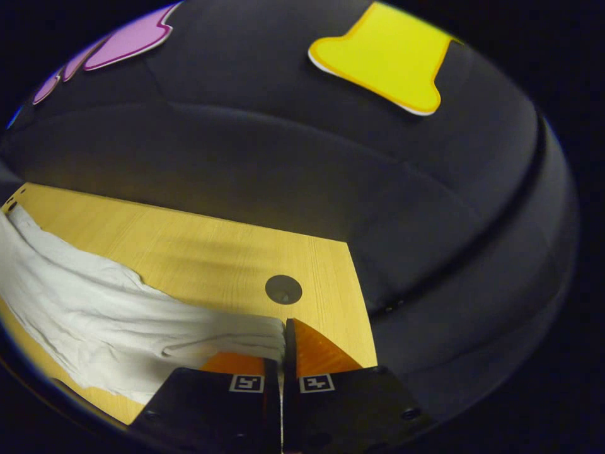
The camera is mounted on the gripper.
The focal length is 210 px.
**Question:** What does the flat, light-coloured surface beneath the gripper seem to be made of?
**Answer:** It seems to be made of wood or a wood-effect board.

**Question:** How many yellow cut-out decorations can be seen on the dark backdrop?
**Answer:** There is one yellow decoration.

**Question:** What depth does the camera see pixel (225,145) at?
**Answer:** approx. 20.6 cm

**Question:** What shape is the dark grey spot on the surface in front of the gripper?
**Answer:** It is round.

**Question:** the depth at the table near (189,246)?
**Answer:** approx. 27.8 cm

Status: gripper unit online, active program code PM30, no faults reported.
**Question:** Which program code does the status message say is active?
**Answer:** PM30

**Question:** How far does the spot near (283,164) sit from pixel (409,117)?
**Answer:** approx. 17.3 cm

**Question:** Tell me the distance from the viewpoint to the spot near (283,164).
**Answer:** approx. 23.6 cm

